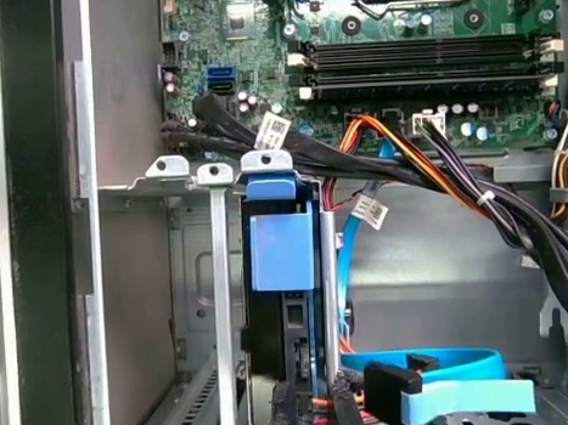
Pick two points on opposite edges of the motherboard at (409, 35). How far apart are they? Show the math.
True size ≈ 24.0 cm
Endpoints: (162, 35), (557, 35)
Size in pixels = 557 - 162 = 395 px
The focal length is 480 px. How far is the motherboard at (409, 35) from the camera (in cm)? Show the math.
Distance from the camera = focal length × true size / size in pixels = 480 × 24.0 / 395 = 29.2 cm
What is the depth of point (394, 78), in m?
0.290
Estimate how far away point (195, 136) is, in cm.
25.5
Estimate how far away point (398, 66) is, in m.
0.291
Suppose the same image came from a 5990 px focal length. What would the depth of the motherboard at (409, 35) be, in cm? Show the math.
Distance from the camera = focal length × true size / size in pixels = 5990 × 24.0 / 395 = 363.9 cm
